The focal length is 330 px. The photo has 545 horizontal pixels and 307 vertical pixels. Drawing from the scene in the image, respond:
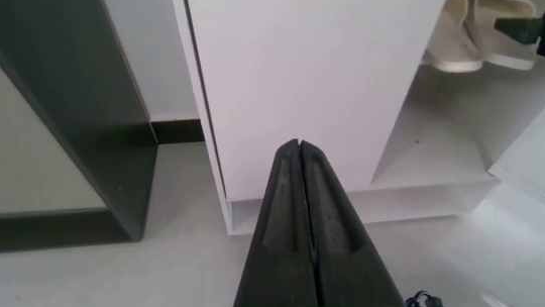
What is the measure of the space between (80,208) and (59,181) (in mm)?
58

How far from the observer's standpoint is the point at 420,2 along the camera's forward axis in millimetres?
243

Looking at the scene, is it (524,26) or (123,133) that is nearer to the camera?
(524,26)

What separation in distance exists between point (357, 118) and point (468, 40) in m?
0.143

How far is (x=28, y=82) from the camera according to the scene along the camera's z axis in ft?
0.881

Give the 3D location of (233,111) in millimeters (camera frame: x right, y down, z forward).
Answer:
(-36, -38, 305)

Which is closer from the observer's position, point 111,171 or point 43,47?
point 43,47

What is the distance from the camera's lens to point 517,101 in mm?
391

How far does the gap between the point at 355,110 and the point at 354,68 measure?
0.167 ft

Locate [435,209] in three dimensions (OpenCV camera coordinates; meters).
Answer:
(0.256, 0.088, 0.511)

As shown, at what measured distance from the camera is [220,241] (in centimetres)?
49.8

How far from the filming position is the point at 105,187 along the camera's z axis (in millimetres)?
388

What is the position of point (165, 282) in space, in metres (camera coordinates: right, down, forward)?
(-0.152, 0.182, 0.458)

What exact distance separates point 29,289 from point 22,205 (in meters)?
0.148

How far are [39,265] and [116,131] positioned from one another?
0.235 meters

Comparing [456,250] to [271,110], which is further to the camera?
[456,250]

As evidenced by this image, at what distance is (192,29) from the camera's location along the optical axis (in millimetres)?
243

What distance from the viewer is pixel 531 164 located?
0.393 meters

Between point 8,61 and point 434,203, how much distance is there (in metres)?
0.548

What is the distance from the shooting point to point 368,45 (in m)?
0.266

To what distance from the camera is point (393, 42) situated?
10.49 inches
